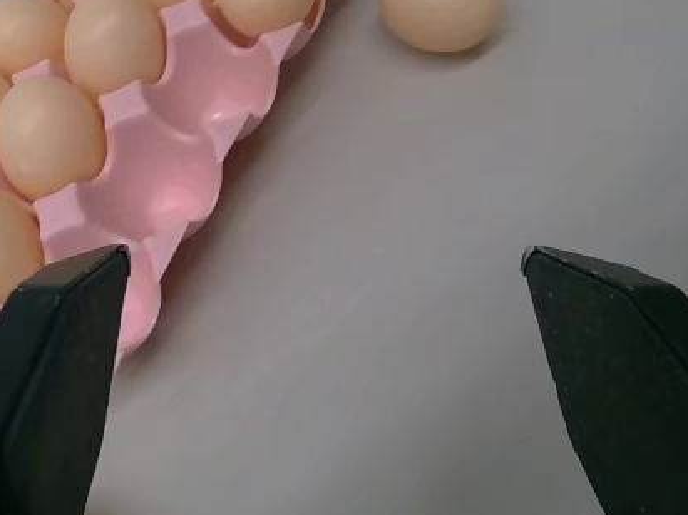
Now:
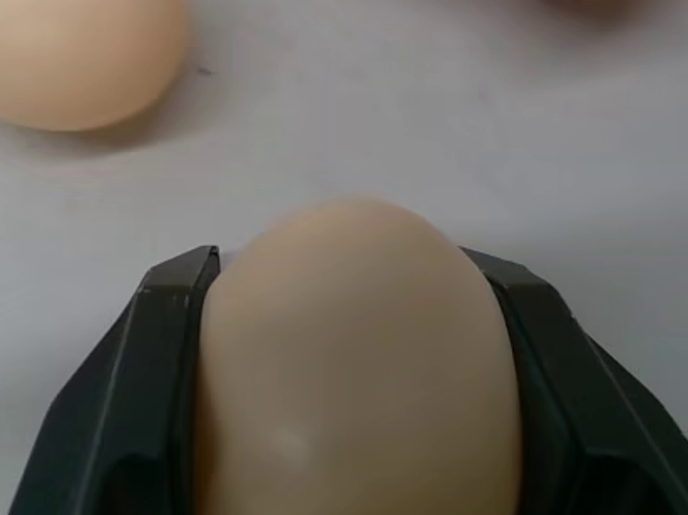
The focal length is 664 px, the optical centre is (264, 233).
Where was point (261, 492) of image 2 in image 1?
out of view
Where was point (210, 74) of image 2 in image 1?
out of view
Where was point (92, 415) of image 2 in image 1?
on the gripper
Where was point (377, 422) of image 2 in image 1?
out of view
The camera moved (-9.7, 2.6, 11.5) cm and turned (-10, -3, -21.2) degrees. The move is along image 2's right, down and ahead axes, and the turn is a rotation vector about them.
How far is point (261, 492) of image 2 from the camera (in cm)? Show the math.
In image 1: out of view, so can't triangulate
Estimated depth ≈ 6.4 cm
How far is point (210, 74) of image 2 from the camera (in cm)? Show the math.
In image 1: out of view, so can't triangulate
Estimated depth ≈ 11.5 cm
